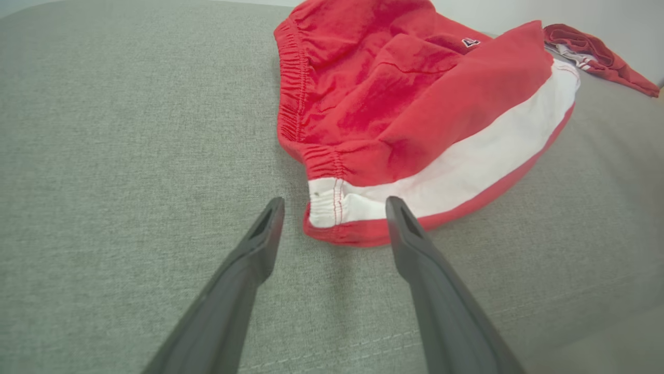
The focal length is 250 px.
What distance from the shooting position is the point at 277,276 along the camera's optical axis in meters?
0.14

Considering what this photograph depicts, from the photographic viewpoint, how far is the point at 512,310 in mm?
154

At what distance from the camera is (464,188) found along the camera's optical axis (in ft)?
0.55

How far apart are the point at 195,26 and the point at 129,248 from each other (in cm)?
25.1

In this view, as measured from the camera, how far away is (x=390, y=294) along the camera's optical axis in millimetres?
143

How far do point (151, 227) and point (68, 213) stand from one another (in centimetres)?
4.4

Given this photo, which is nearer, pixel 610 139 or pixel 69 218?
pixel 69 218

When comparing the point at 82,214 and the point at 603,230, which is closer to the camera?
the point at 82,214

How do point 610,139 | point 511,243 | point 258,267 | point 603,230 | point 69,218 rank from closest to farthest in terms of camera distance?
point 258,267 < point 69,218 < point 511,243 < point 603,230 < point 610,139

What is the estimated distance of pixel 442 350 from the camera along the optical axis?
61 mm

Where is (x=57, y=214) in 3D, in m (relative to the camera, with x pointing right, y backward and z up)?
(-0.148, -0.129, -0.009)

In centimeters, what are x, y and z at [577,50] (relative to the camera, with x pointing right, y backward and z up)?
(44.4, -43.0, 26.9)

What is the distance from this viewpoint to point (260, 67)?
0.23 m

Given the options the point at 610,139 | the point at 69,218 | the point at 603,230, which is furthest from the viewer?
the point at 610,139

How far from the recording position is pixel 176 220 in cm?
14.3

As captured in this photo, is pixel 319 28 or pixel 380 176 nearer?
pixel 380 176

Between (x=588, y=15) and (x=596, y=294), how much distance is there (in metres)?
0.95

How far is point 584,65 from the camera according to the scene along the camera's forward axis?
1.334ft

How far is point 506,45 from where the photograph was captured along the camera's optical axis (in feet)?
0.65

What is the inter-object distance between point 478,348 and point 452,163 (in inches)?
5.46

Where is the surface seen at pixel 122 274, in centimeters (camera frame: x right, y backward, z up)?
(-10.7, -12.5, -3.9)

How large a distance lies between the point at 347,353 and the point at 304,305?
0.104 ft

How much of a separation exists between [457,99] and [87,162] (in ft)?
0.78
